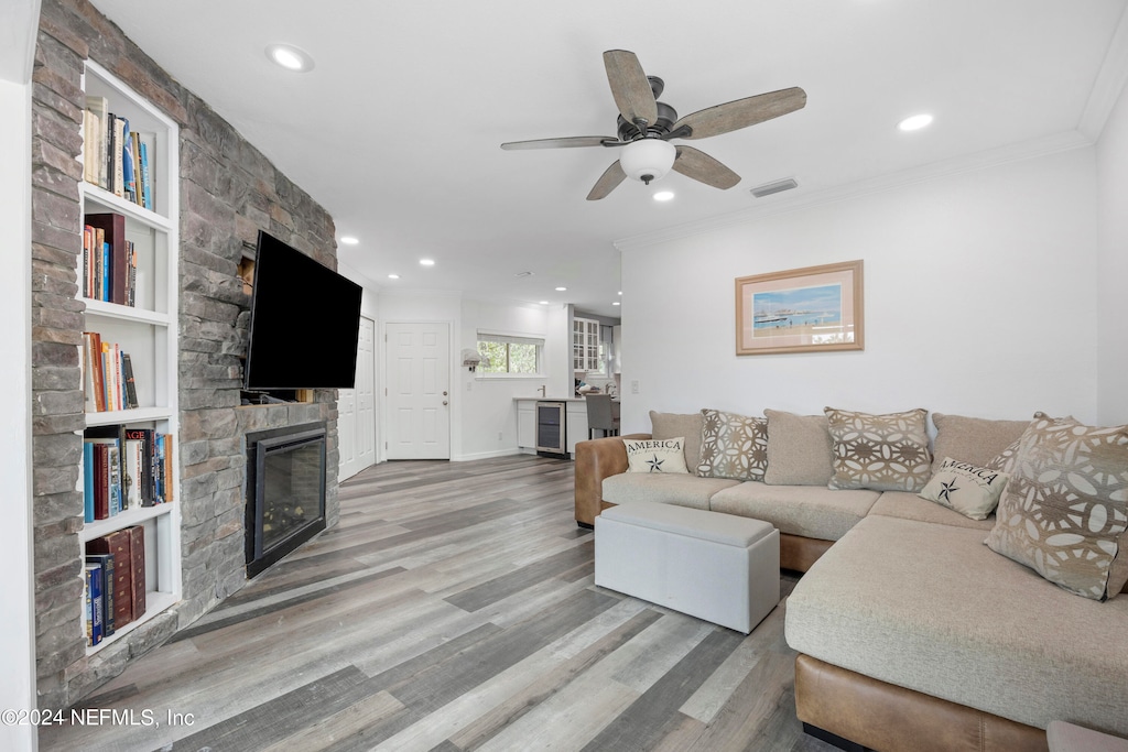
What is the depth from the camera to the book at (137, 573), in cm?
199.3
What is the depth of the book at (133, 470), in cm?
199.3
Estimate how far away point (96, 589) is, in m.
1.858
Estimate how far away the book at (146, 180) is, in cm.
210.7
